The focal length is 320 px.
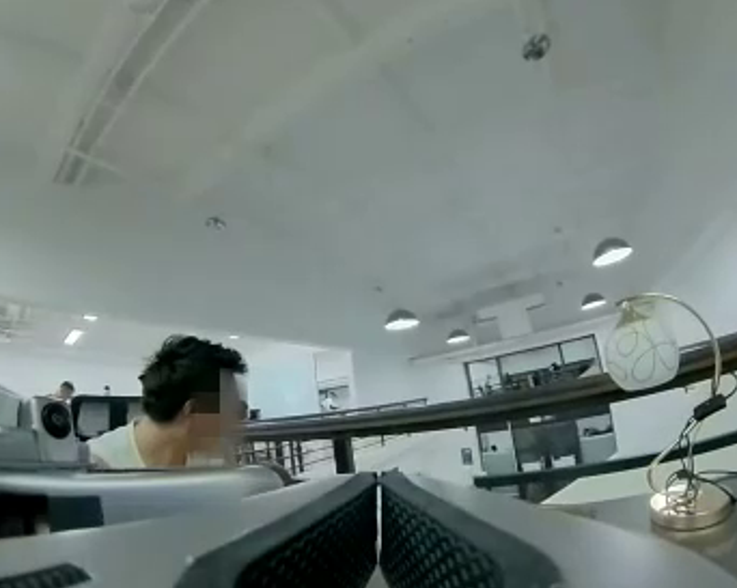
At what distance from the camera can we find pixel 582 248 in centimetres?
380.6

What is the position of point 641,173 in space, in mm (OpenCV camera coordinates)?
(2736, -1287, 2629)

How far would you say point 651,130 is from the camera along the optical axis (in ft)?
7.196

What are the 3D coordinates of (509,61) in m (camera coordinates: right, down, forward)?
(0.941, -1.611, 1.882)

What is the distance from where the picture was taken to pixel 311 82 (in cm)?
199.3

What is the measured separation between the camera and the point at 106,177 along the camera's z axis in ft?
7.361

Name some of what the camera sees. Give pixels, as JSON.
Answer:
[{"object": "seated person", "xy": [188, 354]}]

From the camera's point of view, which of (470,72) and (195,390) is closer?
(195,390)

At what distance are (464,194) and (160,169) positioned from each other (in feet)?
8.973

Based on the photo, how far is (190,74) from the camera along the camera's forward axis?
5.746ft

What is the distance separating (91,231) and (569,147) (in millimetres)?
4419

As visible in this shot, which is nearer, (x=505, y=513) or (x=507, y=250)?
(x=505, y=513)

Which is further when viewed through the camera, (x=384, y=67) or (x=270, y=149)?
(x=270, y=149)

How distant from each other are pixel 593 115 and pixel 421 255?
2314 mm

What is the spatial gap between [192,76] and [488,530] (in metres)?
2.528

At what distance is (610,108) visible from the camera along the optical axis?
2109mm

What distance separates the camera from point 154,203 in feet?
8.528

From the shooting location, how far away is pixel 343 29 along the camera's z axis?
5.487 ft
